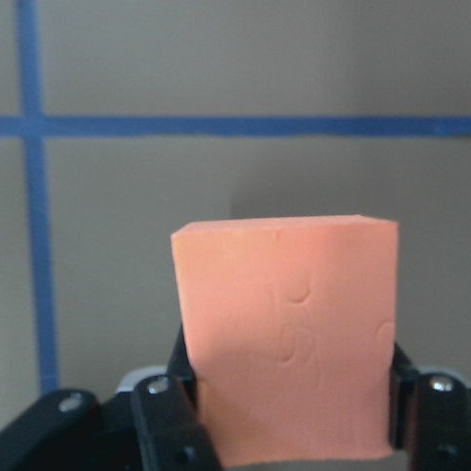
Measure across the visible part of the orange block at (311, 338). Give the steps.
True size ≈ 5.6 cm
Edges: (187, 345), (394, 334)
Apparent size = √((394 − 187)² + (345 − 334)²) = 207 px
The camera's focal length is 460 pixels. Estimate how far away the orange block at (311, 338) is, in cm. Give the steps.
Distance from the camera = focal length × true size ÷ apparent size = 460 × 5.6 ÷ 207 = 12.4 cm
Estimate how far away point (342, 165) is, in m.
0.227
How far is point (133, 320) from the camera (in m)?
0.225
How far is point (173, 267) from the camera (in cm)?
22.6
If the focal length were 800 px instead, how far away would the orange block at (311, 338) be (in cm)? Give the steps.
Distance from the camera = focal length × true size ÷ apparent size = 800 × 5.6 ÷ 207 = 21.6 cm
